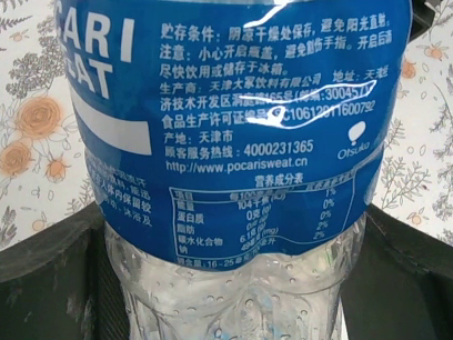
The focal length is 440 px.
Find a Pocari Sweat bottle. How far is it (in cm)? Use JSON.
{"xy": [237, 56], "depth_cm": 5.7}
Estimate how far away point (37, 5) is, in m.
0.44
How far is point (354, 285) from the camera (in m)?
0.11
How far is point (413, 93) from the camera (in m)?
0.41
